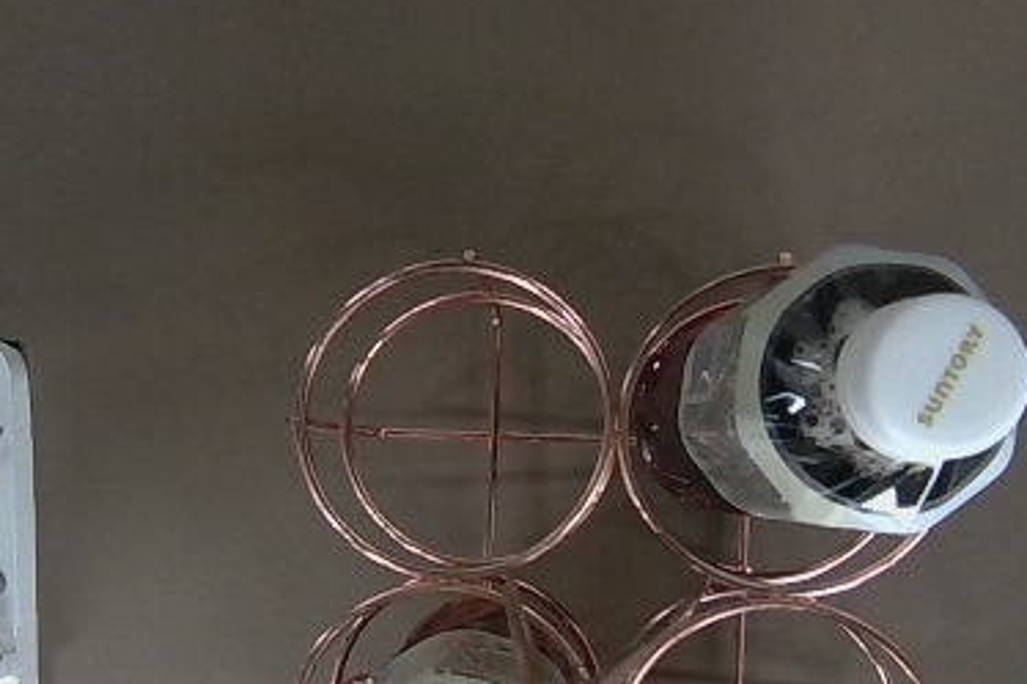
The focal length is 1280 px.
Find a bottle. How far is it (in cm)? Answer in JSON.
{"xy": [858, 396], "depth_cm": 24.3}
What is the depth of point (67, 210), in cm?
50.1
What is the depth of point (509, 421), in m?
0.47
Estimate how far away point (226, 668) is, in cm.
49.3
